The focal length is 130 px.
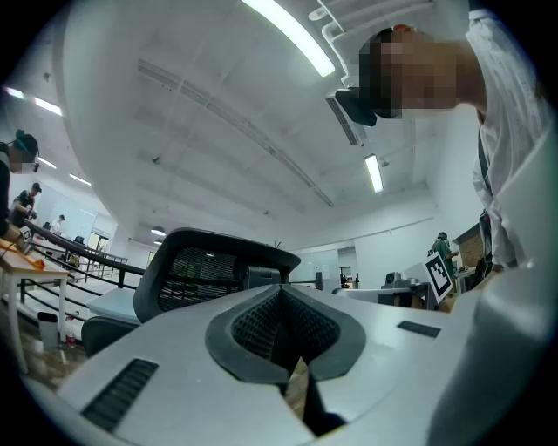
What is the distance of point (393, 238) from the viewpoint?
331.8 cm

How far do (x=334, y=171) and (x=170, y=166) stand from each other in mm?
4793

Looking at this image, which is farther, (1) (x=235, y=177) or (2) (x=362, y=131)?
(1) (x=235, y=177)

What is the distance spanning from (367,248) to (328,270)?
1694mm

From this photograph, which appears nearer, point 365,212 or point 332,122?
point 332,122

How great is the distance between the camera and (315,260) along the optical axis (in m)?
5.126

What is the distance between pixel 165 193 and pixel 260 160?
397.3 centimetres

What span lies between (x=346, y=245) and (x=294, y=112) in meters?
4.416

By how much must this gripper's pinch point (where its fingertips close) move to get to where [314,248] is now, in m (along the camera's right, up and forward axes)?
(1.375, -1.024, 4.958)

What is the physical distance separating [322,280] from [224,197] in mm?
4848

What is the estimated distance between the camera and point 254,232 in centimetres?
704.1

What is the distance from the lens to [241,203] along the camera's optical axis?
16.578 feet

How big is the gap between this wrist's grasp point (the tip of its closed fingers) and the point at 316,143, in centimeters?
328.1

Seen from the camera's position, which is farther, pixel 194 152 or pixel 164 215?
pixel 164 215

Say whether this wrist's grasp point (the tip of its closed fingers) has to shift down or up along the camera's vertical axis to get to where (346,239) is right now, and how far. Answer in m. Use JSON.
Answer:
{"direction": "down", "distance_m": 0.585}

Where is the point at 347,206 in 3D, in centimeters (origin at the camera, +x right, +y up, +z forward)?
(251.3, 54.7, 453.8)

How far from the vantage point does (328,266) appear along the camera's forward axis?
4.777 meters

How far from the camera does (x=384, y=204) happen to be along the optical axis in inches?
146.40

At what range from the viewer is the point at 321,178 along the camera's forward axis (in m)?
3.716

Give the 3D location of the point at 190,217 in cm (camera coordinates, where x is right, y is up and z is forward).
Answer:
(-425.5, 20.6, 561.4)

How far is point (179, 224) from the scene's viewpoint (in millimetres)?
5924

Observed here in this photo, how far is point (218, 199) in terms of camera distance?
15.403ft

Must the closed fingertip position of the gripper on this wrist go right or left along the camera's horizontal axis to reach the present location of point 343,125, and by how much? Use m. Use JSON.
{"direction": "right", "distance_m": 1.095}

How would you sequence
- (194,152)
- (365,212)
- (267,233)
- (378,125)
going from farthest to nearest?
(267,233) → (365,212) → (194,152) → (378,125)

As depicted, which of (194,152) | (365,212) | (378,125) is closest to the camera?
(378,125)

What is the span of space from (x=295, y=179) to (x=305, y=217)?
6.808 ft

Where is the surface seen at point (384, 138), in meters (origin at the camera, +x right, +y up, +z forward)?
(2.351, 1.869, 2.172)
